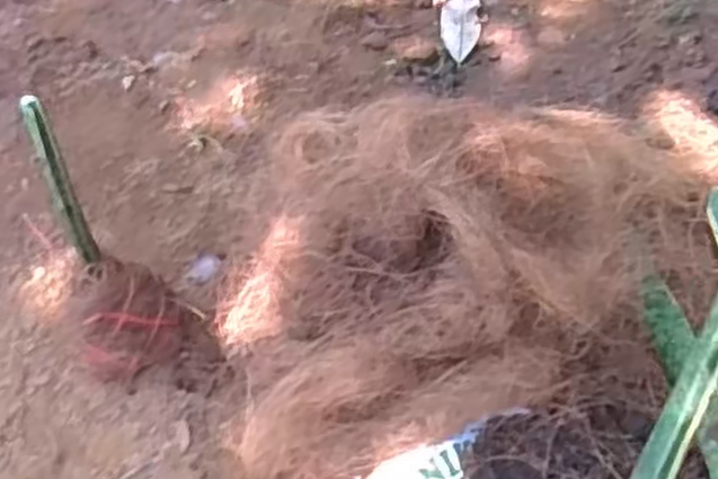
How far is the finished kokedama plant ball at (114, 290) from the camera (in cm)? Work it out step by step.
Opposite edges: (37, 96), (114, 380)
Real size ~ 23.6 cm
Apparent size = sqrt((114 - 37)**2 + (380 - 96)**2) = 294 px
Focal length ~ 850 px
Depth = focal length * real size / apparent size = 850 * 23.6 / 294 = 68.2 cm
